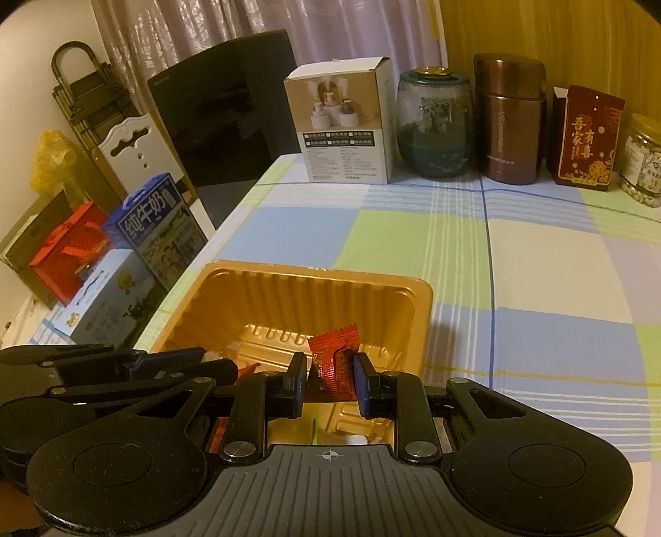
Pixel [97, 117] — depth?
1) 283.8 centimeters 2) 60.0 centimeters 3) 130.5 centimeters 4) 27.6 centimeters
3) 130.5 centimeters
Which is more close to camera, pixel [562, 153] or pixel [106, 394]?
1) pixel [562, 153] 2) pixel [106, 394]
2) pixel [106, 394]
Quick sanity check: pixel [572, 204] more than 20 centimeters out from the camera?
1) Yes 2) No
1) Yes
Pixel [225, 38] or pixel [191, 337], which one's closer?
1) pixel [225, 38] 2) pixel [191, 337]
2) pixel [191, 337]
Give me the depth of pixel [570, 153].
1) 15.7 centimeters 2) 32.6 centimeters
2) 32.6 centimeters
